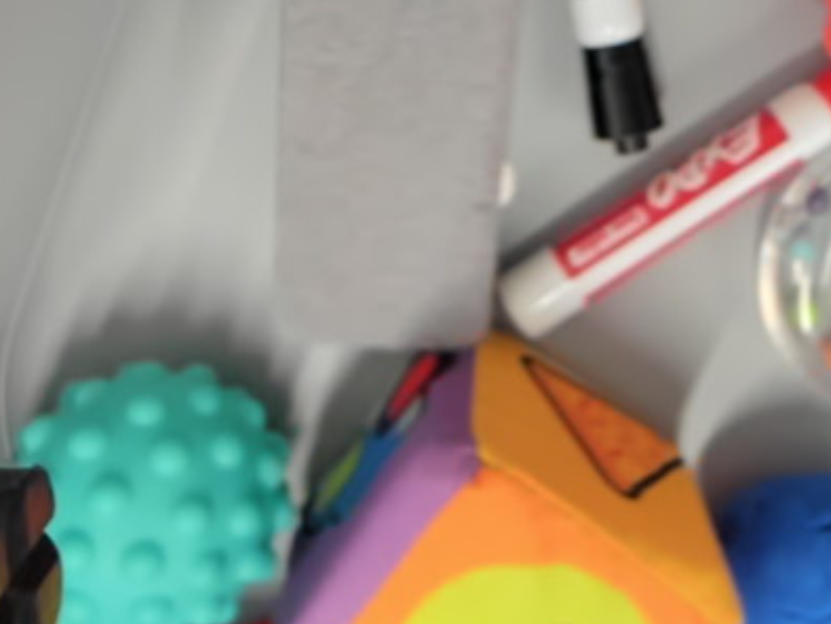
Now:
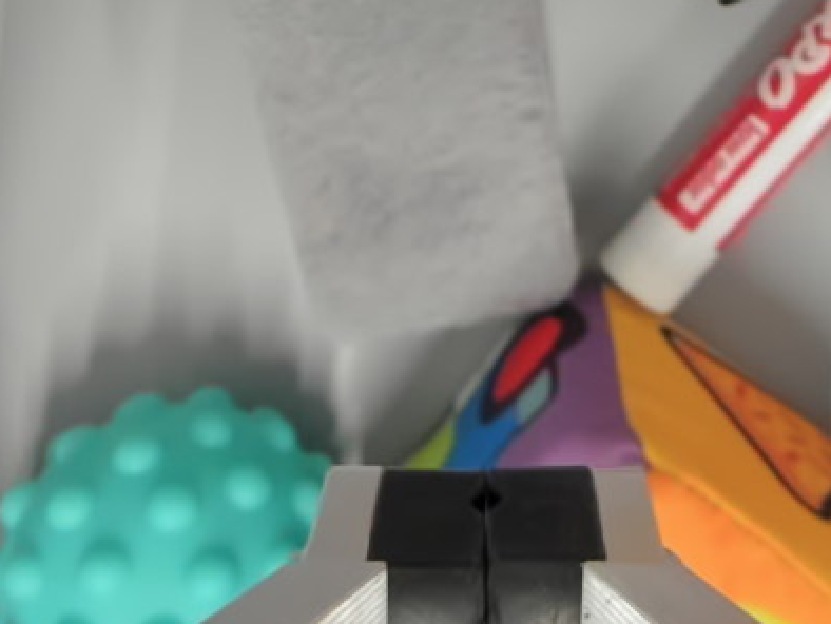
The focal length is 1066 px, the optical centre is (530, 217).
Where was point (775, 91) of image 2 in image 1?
[659, 194]
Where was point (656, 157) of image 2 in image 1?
[557, 220]
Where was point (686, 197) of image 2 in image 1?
[573, 252]
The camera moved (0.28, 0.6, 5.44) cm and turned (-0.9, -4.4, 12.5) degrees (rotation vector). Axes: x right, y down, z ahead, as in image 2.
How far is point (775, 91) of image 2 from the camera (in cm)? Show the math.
In image 1: (659, 194)
Lens distortion: small
Corrected for the turn = (659, 194) rotated by (0.9, 4.4, -12.5) degrees = (732, 140)
Parallax in y = 140 - 91 = 49 px
Pixels from centre = 140 - 217 = -77 px
Depth = (focal length * move down - pixels from centre * move ahead) / parallax = (1066 * 0.6 - (-77) * 5.44) / 49 = (639.6 - (-418.88)) / 49 = 1058.48 / 49 = 21.6 cm
